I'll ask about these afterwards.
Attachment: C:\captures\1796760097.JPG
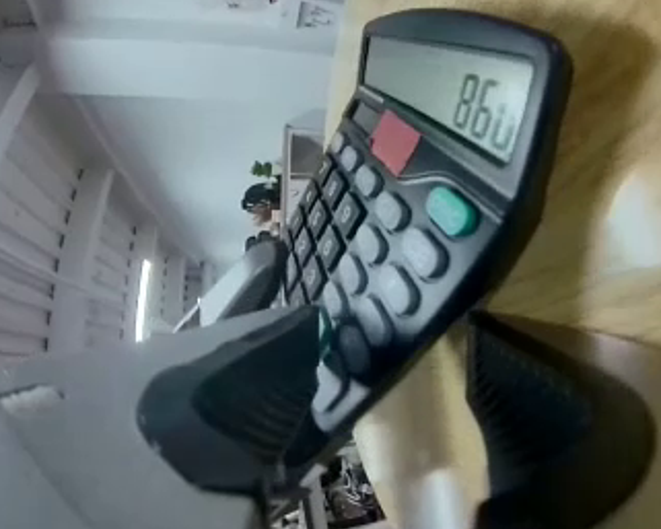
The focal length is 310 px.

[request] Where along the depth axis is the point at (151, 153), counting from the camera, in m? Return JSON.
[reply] {"result_m": 2.63}
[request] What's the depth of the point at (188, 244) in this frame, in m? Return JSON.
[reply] {"result_m": 4.92}
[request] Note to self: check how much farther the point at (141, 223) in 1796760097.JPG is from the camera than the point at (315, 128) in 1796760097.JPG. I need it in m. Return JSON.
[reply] {"result_m": 1.62}
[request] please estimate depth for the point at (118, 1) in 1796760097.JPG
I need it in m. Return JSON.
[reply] {"result_m": 1.18}
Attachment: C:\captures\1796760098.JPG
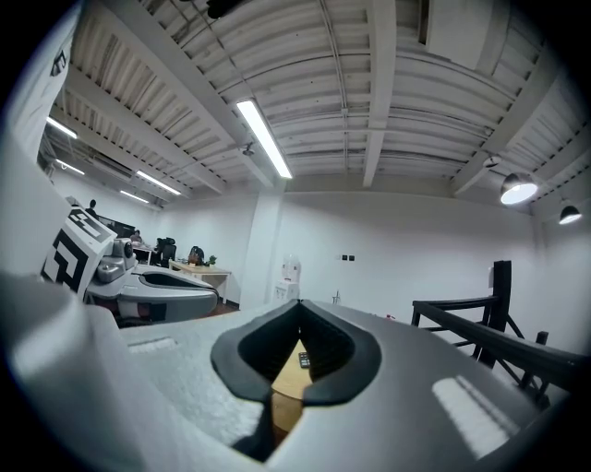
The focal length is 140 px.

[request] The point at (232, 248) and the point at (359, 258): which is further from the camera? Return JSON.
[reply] {"result": "point at (232, 248)"}
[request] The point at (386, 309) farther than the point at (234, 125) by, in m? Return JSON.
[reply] {"result_m": 0.29}
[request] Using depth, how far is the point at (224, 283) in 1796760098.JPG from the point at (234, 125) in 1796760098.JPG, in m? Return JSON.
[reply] {"result_m": 2.78}
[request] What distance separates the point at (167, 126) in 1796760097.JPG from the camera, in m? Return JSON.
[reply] {"result_m": 2.30}
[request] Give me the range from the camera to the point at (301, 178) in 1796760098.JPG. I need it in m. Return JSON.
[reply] {"result_m": 2.56}
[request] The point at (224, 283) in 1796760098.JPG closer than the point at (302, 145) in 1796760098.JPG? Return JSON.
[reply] {"result": false}
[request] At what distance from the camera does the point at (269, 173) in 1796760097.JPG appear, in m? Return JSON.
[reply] {"result_m": 2.67}
